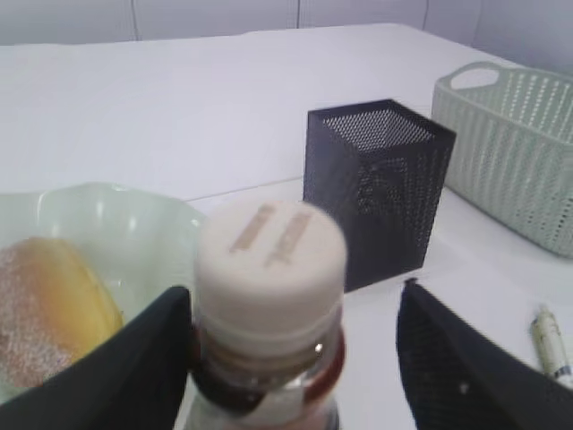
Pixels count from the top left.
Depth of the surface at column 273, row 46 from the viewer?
About 90.7 centimetres from the camera.
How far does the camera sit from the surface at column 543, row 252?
Estimated at 35.4 centimetres.
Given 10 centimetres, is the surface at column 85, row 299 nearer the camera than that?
nope
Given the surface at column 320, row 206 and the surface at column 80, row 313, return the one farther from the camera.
The surface at column 320, row 206 is the more distant one.
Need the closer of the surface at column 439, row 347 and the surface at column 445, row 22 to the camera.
That would be the surface at column 439, row 347.
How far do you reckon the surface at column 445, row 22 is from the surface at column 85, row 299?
About 114.0 centimetres.
